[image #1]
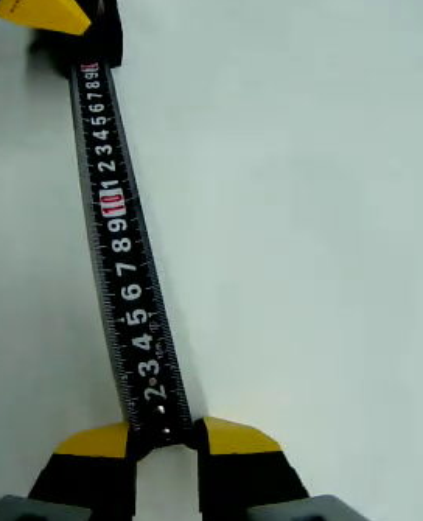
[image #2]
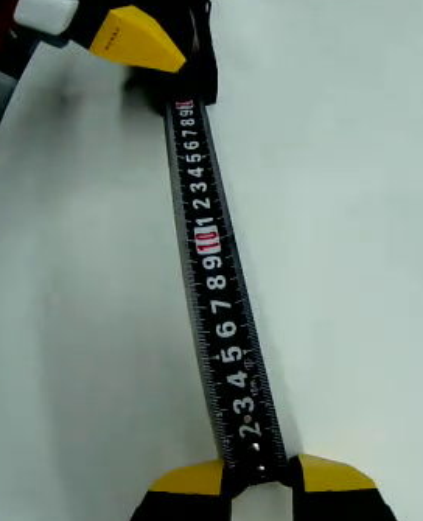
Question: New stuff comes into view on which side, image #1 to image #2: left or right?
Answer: Left.

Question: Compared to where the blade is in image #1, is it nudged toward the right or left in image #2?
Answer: Right.

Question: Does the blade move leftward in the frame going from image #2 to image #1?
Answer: Yes.

